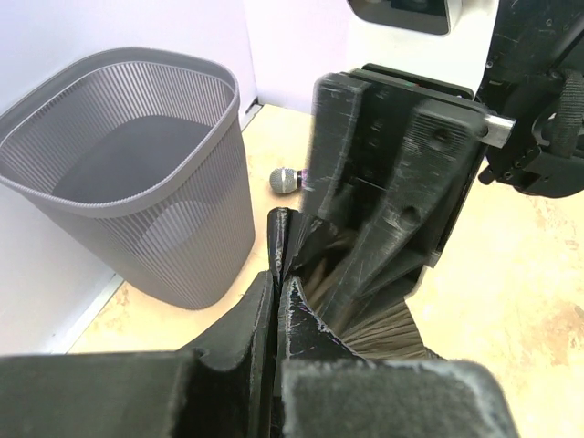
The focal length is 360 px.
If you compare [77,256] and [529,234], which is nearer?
[77,256]

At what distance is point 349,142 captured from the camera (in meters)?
0.152

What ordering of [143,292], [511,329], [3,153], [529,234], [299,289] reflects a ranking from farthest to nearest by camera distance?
1. [529,234]
2. [143,292]
3. [511,329]
4. [3,153]
5. [299,289]

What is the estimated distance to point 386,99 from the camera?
148 millimetres

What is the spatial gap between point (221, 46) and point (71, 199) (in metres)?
0.421

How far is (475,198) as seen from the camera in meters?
0.670

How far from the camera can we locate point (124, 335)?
0.544m

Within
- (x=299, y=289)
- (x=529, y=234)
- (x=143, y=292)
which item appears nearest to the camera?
(x=299, y=289)

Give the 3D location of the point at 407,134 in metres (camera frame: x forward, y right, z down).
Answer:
(0.134, 0.041, -0.033)

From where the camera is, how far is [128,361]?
33mm

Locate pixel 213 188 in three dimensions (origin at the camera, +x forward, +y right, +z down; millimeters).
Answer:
(411, -97, -39)

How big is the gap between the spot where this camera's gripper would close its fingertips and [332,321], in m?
0.030

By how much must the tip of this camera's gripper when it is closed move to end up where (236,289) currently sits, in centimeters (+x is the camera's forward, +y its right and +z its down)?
(43.3, -9.2, 8.6)

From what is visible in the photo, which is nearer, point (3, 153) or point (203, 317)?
point (3, 153)

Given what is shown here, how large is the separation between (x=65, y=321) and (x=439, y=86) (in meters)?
0.623

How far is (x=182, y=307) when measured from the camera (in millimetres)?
565

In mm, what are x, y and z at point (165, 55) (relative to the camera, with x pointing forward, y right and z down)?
(458, -172, -217)

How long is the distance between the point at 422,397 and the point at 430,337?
54.9cm

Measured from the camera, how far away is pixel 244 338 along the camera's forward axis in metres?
0.081

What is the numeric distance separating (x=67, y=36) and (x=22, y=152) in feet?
0.514

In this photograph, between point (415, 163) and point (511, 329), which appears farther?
point (511, 329)

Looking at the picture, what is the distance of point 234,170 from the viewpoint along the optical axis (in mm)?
449

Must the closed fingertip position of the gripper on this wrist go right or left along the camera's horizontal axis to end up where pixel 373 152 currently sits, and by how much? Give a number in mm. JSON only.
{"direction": "right", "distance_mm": 43}

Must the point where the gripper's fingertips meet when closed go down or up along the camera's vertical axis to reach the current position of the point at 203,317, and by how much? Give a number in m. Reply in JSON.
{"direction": "down", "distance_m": 0.125}

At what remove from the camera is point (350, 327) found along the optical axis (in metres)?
0.170

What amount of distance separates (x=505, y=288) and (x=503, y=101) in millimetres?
463

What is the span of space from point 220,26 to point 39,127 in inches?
15.81
